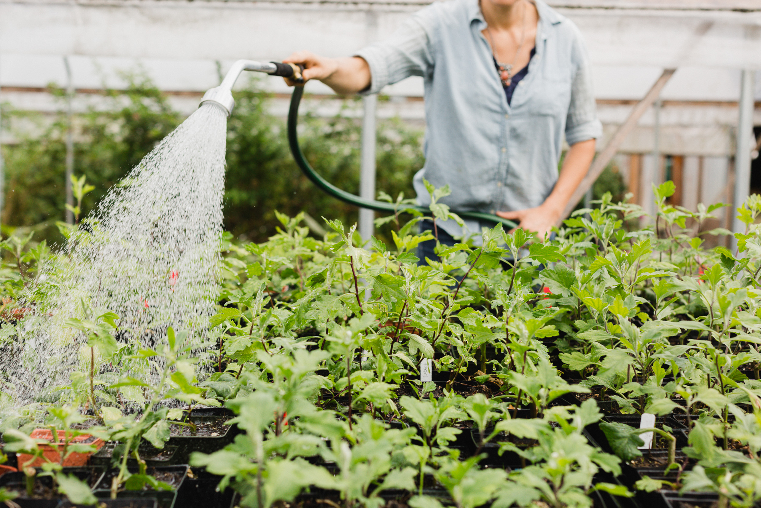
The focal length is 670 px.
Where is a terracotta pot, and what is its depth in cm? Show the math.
Position in the image: (58, 448)
Opposite edges: (16, 454), (102, 445)
Apparent size = sqrt((102 - 16)^2 + (454 - 445)^2) = 86 px
Real size ≈ 10.7 cm
Depth = focal length * real size / apparent size = 670 * 10.7 / 86 = 83.4 cm
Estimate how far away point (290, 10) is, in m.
2.426
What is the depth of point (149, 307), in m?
1.072
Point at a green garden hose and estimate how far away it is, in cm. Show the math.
Position in the image: (349, 195)
Opposite edges: (287, 138), (511, 227)
Apparent size = sqrt((511 - 287)^2 + (227 - 138)^2) = 241 px
Real size ≈ 59.0 cm
Depth = focal length * real size / apparent size = 670 * 59.0 / 241 = 164.0 cm
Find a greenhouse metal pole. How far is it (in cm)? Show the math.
Position in the image: (368, 142)
Opposite edges: (366, 238), (370, 10)
Apparent size = sqrt((370 - 366)^2 + (238 - 10)^2) = 228 px
Real size ≈ 88.6 cm
Depth = focal length * real size / apparent size = 670 * 88.6 / 228 = 260.4 cm
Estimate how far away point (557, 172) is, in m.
1.704
